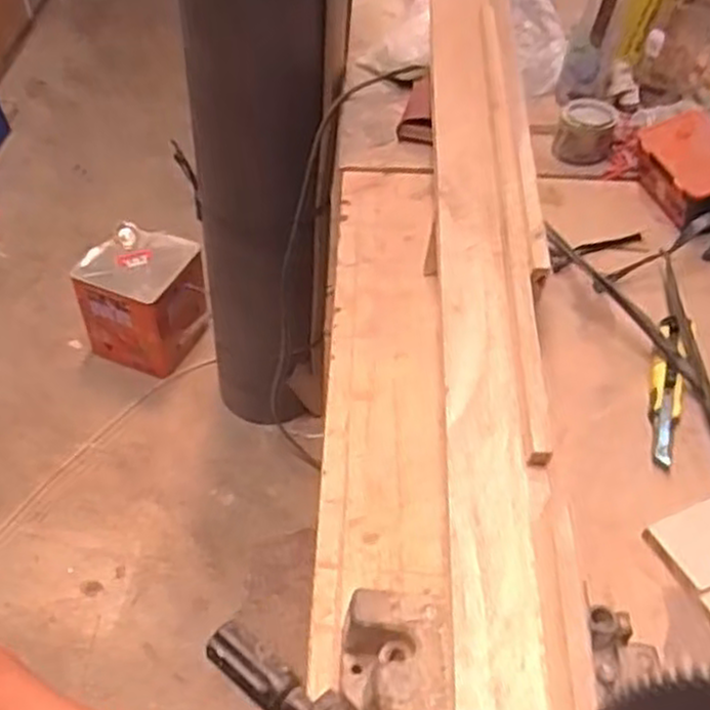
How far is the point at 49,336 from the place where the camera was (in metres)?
1.856

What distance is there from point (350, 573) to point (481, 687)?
0.583 ft

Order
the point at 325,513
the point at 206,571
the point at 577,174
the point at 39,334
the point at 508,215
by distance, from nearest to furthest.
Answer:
the point at 325,513
the point at 508,215
the point at 577,174
the point at 206,571
the point at 39,334

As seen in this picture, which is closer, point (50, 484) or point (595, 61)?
point (595, 61)

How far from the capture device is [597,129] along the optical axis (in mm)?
1090

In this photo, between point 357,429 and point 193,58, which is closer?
point 357,429

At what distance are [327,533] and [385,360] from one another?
0.731 feet

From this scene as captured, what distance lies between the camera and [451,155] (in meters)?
0.915

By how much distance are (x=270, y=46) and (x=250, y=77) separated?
64 millimetres

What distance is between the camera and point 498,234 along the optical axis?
832 millimetres

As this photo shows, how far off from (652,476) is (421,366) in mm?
247

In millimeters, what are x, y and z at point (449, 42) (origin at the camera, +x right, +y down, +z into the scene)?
(115, -400, 1099)

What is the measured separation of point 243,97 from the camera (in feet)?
4.330

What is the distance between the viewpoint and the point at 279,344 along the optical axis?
1609mm

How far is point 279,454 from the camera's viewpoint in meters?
1.704

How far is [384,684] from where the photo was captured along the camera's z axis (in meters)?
0.547

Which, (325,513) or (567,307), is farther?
(567,307)

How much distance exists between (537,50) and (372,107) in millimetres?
239

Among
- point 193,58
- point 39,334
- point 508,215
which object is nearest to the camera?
point 508,215

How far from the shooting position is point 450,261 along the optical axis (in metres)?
0.829

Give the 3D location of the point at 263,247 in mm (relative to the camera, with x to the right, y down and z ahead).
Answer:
(-176, -195, 1487)

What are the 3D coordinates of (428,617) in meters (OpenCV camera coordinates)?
(0.054, 0.199, 0.583)

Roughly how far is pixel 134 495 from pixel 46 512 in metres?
0.186
